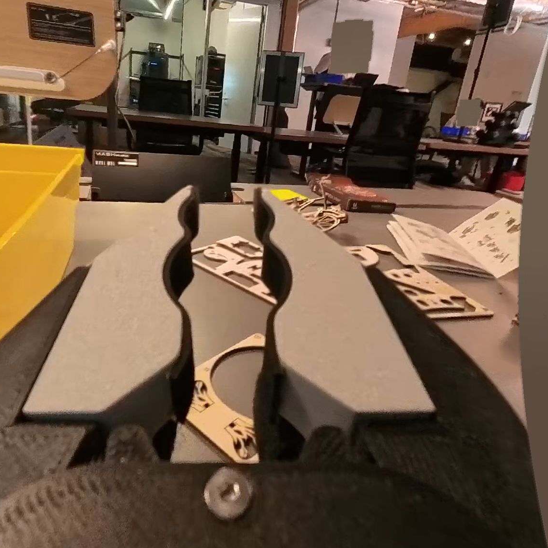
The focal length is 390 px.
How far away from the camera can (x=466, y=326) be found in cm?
35.0

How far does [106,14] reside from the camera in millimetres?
411

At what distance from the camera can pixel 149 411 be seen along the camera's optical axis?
0.069 metres

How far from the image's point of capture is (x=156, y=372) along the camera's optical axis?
0.070 meters

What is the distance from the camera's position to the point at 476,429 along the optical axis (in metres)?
0.069

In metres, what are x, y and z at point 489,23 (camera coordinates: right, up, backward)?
(1.709, 2.048, -3.125)

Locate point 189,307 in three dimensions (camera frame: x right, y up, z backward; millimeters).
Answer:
(-71, -24, -309)

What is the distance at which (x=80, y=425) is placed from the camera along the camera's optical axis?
62mm

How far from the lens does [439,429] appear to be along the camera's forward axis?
0.224 feet

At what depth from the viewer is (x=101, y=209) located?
0.509 meters

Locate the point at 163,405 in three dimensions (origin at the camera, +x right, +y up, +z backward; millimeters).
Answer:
(-21, -23, -71)

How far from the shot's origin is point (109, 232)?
17.05 inches

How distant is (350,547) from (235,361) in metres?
0.211

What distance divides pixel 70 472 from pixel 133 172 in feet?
2.232
